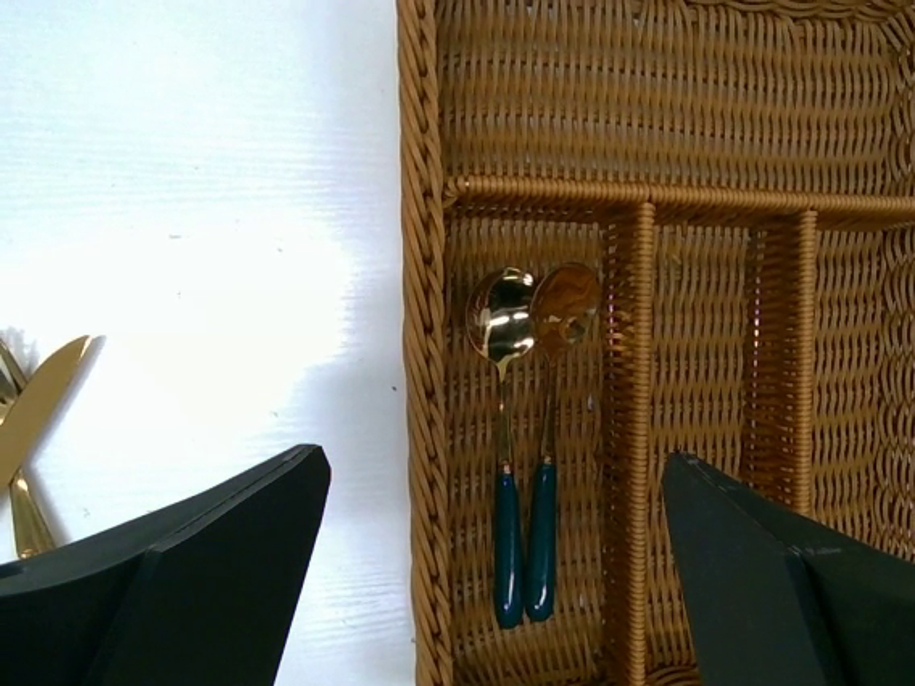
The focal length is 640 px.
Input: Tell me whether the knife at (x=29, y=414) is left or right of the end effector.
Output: The knife at (x=29, y=414)? left.
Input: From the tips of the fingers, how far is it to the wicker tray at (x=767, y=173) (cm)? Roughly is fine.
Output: It measures 28 centimetres.
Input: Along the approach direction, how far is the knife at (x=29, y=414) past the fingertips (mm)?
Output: 85 millimetres along the approach axis.
